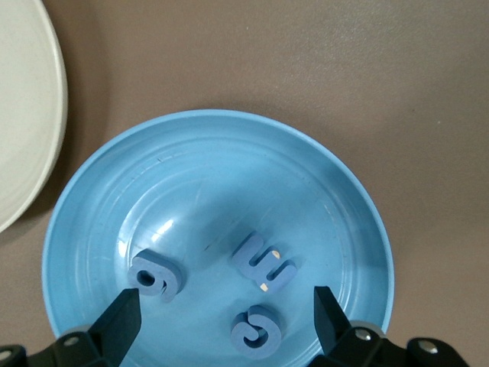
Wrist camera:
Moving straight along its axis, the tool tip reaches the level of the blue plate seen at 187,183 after 0.02 m.
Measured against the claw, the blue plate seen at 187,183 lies left.
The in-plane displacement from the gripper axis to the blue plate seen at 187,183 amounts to 0.02 m to the left and 0.06 m up.
